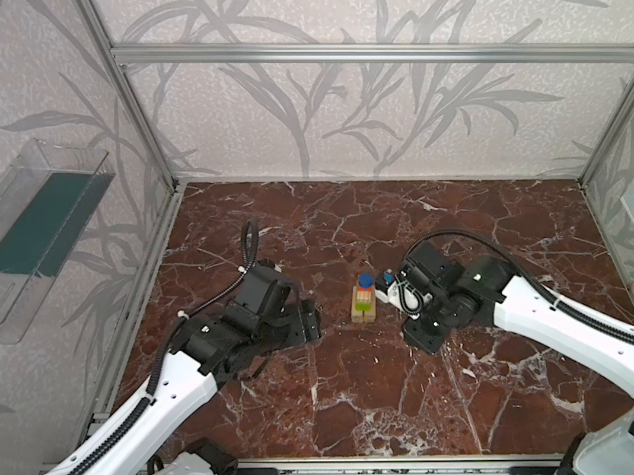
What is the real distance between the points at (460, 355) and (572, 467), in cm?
30.1
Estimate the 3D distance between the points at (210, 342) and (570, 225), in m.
0.960
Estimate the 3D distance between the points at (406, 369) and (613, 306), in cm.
50.3
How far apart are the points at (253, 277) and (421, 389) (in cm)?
46.9
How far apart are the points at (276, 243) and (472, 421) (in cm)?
60.4
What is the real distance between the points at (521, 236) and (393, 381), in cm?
50.9
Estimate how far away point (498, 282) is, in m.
0.549
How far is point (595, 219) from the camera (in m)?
1.201
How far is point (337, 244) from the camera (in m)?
1.101
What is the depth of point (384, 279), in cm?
72.1
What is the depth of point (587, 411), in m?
0.846
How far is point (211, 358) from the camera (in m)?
0.508
